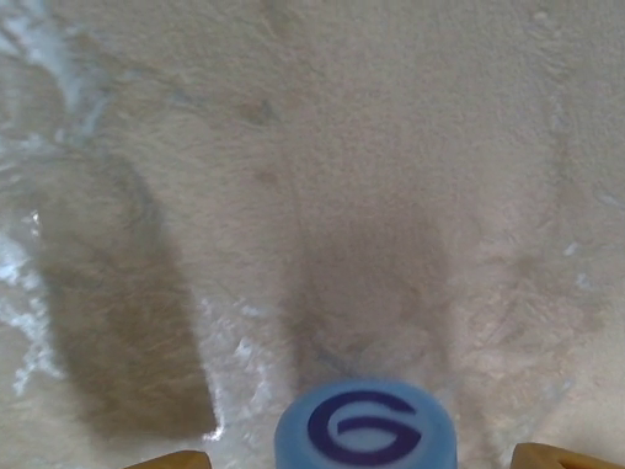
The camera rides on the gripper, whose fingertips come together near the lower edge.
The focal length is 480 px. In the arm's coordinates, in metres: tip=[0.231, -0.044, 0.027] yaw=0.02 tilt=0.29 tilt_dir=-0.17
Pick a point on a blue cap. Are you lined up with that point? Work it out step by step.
Blue cap: at (364, 446)
Going straight down, the gripper lands at: (357, 467)
Error right in the image ≈ -0.003 m
Error up in the image ≈ 0.016 m
Image right, in the arm's axes = (cos(yaw), sin(yaw)) = (cos(0.02), sin(0.02)) = (1.000, 0.020)
Image up, in the arm's axes = (-sin(yaw), cos(yaw)) = (-0.020, 1.000)
Move = error right * image right + error up * image up = -0.003 * (1.000, 0.020) + 0.016 * (-0.020, 1.000) = (-0.003, 0.016) m
Target = tip + move = (0.231, -0.044) + (-0.003, 0.016) = (0.228, -0.028) m
Distance to move = sqrt((-0.003)^2 + 0.016^2) = 0.016 m
Lined up (within 0.02 m)? 0.016 < 0.02, so yes
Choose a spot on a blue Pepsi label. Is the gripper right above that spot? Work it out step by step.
Blue Pepsi label: at (400, 448)
Going straight down, the gripper lands at: (357, 467)
Error right in the image ≈ 0.003 m
Error up in the image ≈ 0.016 m
Image right, in the arm's axes = (cos(yaw), sin(yaw)) = (cos(0.02), sin(0.02)) = (1.000, 0.020)
Image up, in the arm's axes = (-sin(yaw), cos(yaw)) = (-0.020, 1.000)
Move = error right * image right + error up * image up = 0.003 * (1.000, 0.020) + 0.016 * (-0.020, 1.000) = (0.003, 0.016) m
Target = tip + move = (0.231, -0.044) + (0.003, 0.016) = (0.234, -0.028) m
Distance to move = sqrt(0.003^2 + 0.016^2) = 0.016 m
Lined up (within 0.02 m)? 0.016 < 0.02, so yes
